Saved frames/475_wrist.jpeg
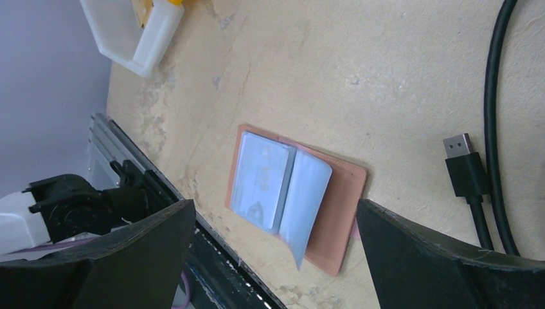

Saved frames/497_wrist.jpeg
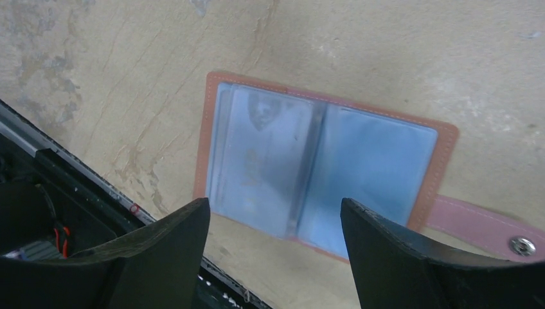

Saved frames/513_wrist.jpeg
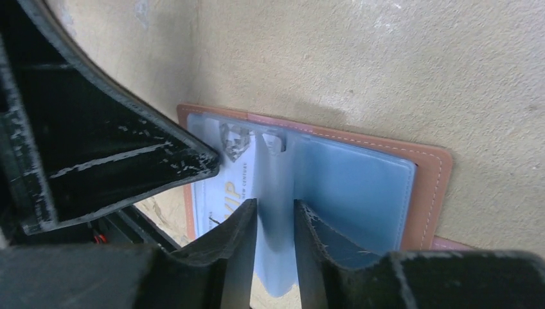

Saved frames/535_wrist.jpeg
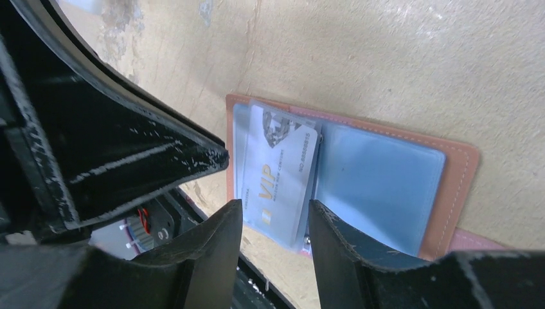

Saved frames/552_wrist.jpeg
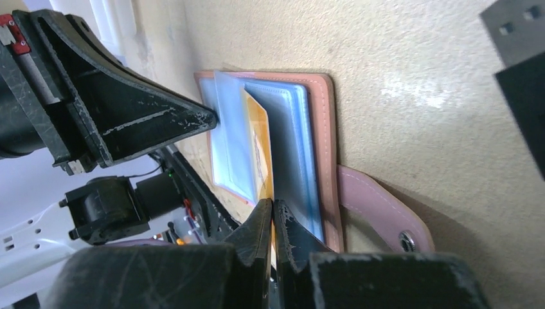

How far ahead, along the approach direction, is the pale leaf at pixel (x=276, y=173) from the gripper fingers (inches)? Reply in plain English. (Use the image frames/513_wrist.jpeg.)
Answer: Depth-wise, along the approach, the pale leaf at pixel (x=276, y=173) lies in front of the fingers by 0.3 inches.
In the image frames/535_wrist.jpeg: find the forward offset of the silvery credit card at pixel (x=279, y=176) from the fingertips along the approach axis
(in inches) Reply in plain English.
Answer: Along the gripper's pointing direction, the silvery credit card at pixel (x=279, y=176) lies ahead of the fingertips by 1.4 inches.
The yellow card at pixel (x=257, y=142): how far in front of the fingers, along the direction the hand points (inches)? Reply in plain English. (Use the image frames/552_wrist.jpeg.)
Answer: The approach-axis offset between the TCP and the yellow card at pixel (x=257, y=142) is 1.2 inches.
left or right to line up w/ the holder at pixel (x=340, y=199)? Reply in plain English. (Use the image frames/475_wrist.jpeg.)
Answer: To line up with the holder at pixel (x=340, y=199), the gripper must shift right.
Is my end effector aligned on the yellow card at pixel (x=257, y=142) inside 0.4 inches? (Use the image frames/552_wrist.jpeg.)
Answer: No
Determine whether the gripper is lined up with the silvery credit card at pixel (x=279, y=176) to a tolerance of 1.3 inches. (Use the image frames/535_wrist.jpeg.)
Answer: Yes
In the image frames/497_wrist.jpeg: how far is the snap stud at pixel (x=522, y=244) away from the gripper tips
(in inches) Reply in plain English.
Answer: From the fingertips, the distance to the snap stud at pixel (x=522, y=244) comes to 5.5 inches.
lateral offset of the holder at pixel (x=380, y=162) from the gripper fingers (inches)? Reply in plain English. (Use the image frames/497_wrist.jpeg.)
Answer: Laterally, the holder at pixel (x=380, y=162) lies away from the gripper tips by 2.5 inches to the right.
